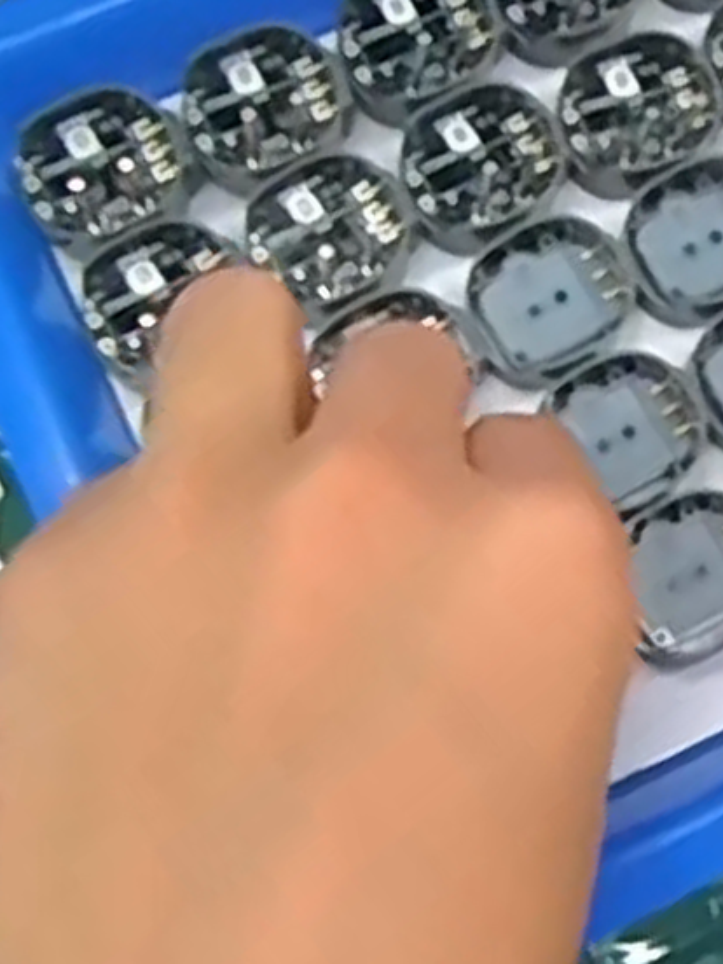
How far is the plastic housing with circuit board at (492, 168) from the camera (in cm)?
22.7
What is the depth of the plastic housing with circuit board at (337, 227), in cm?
22.4
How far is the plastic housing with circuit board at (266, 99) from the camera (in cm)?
22.7
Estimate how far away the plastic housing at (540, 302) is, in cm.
22.4
